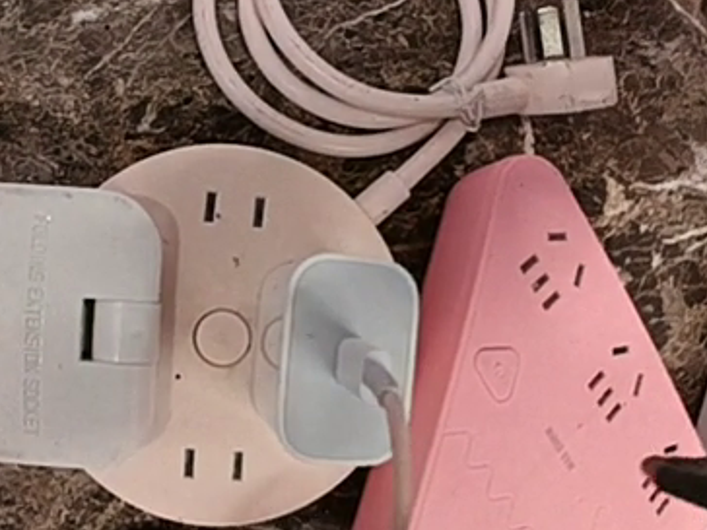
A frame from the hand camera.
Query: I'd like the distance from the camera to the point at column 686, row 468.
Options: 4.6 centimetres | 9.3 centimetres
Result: 9.3 centimetres
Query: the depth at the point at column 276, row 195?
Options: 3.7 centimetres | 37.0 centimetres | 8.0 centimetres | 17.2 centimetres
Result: 17.2 centimetres
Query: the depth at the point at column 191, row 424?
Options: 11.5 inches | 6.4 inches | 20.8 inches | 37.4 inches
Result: 6.4 inches
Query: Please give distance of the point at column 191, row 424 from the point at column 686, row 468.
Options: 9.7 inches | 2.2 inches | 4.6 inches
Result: 4.6 inches
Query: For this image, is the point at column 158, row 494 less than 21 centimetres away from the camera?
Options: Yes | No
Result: Yes
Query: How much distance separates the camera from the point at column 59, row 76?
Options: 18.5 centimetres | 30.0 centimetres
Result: 18.5 centimetres
